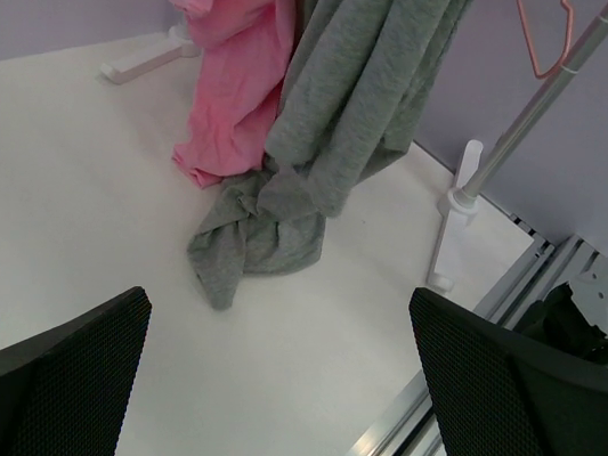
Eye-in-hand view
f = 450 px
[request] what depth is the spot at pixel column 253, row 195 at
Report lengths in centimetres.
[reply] Looks like 56 centimetres.
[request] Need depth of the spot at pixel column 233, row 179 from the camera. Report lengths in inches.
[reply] Its depth is about 23 inches.
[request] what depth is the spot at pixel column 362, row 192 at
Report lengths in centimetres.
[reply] About 68 centimetres from the camera.
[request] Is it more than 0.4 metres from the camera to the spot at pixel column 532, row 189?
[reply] Yes
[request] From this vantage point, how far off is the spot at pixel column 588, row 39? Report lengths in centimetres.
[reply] Somewhere near 50 centimetres.
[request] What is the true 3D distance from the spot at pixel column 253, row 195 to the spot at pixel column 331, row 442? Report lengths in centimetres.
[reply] Roughly 30 centimetres.
